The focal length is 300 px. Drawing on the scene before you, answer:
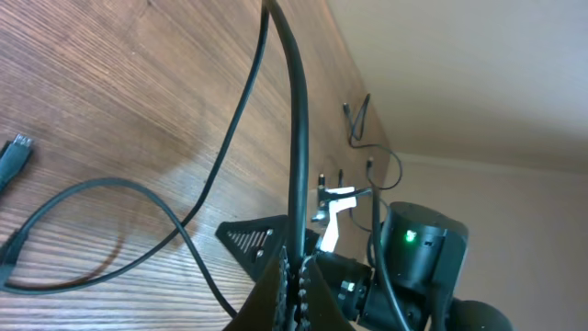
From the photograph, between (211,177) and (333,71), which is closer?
(211,177)

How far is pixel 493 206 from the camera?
0.875 m

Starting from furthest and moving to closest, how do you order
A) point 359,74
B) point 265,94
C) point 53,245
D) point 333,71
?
1. point 359,74
2. point 333,71
3. point 265,94
4. point 53,245

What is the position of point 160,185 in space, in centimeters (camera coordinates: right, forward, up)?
(-15.1, 33.3, -2.1)

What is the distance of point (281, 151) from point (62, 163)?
0.319m

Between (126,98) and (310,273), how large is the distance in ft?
0.939

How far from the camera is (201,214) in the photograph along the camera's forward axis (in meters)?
0.389

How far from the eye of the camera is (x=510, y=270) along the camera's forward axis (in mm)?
793

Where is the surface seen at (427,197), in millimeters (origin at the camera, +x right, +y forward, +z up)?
(437, 975, -101)

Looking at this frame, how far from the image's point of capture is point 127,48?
11.20 inches

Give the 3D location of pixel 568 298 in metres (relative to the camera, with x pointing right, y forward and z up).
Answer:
(0.669, 0.722, -0.322)

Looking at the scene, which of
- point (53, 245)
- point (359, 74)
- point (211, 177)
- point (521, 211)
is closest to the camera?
point (53, 245)

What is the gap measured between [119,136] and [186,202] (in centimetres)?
11.3

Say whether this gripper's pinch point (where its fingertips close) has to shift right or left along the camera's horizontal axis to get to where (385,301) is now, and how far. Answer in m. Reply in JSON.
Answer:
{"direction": "right", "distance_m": 0.082}

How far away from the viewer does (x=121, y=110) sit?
0.288 m

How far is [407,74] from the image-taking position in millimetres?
701

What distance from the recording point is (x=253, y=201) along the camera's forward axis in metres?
0.474

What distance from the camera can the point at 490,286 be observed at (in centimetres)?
79.9

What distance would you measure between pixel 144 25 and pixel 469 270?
947 millimetres

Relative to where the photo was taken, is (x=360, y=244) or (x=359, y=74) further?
(x=360, y=244)

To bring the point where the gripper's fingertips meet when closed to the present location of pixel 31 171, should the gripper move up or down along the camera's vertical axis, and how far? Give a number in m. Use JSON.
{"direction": "up", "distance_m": 0.030}

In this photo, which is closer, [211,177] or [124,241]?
[124,241]

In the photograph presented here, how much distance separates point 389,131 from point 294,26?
0.578 meters

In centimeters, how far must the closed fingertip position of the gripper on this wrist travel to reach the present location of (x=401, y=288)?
20.5

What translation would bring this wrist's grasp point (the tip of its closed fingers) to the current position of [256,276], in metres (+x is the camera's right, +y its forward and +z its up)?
(-0.032, 0.161, -0.061)

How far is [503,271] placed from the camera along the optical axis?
0.800 meters

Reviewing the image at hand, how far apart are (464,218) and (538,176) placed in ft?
0.776
